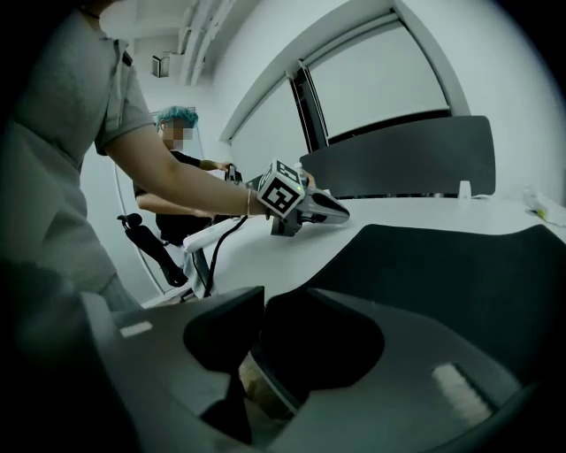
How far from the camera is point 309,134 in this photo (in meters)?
0.807

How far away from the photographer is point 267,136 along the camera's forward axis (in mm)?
1071

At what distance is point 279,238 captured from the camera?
0.339 meters

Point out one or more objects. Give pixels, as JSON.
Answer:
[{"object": "mat", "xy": [459, 274]}]

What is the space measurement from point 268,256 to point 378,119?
0.817m

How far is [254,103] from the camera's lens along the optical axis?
1.003 metres

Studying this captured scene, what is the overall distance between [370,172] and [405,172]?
0.125m

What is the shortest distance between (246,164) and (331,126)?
43.71 inches

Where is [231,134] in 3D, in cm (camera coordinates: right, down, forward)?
(-72.2, -118.5, 149.9)

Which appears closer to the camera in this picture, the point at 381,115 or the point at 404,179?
the point at 404,179

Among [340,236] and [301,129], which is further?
[301,129]

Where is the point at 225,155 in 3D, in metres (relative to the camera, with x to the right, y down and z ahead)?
(-0.826, -0.954, 1.629)

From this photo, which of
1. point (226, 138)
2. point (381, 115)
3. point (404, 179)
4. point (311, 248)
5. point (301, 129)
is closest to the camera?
point (311, 248)

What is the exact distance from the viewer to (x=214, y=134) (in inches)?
58.74

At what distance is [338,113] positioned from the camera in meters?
0.626

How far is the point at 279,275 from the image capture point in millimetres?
200

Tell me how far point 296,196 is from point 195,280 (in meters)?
0.517

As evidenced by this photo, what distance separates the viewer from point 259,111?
101.2 centimetres
